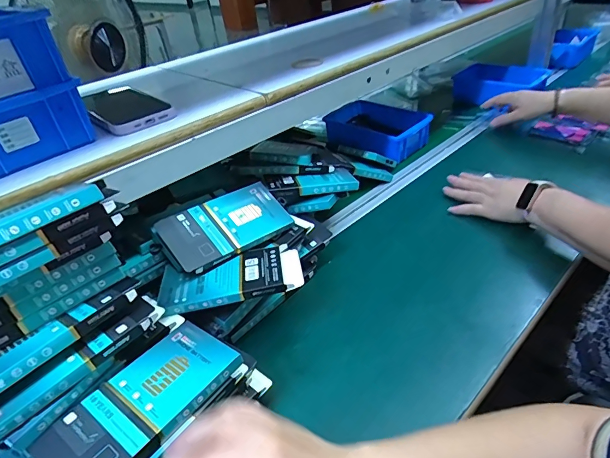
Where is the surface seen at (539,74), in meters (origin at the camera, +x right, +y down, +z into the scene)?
(0.557, -0.366, 0.945)

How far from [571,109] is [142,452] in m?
0.903

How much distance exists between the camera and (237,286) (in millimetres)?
440

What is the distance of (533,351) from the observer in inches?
26.48

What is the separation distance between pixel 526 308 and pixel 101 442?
1.523 ft

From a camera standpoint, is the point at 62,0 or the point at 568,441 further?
the point at 62,0

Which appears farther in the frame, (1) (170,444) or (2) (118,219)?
(2) (118,219)

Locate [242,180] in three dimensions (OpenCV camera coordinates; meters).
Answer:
(-0.090, -0.070, 0.602)

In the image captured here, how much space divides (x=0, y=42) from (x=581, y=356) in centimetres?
82.5

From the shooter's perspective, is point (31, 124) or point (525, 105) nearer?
point (31, 124)

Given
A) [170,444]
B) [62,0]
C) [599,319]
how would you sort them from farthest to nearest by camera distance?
[62,0] > [599,319] > [170,444]

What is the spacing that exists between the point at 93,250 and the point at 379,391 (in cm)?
31.9

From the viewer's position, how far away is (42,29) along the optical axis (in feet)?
1.253

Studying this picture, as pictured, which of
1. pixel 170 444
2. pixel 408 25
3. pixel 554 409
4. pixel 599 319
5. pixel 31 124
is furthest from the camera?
pixel 408 25

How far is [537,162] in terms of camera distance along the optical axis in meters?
0.820

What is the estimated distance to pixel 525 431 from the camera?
12.77 inches

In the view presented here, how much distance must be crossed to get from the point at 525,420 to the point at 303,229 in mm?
319

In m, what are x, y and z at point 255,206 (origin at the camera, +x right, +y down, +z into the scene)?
(-0.062, -0.028, 0.525)

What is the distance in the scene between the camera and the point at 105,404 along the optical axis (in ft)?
1.140

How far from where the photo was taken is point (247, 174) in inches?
23.99

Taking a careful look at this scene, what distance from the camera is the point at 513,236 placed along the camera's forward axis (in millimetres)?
590

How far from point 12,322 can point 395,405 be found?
1.186 feet

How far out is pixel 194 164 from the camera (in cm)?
123.9
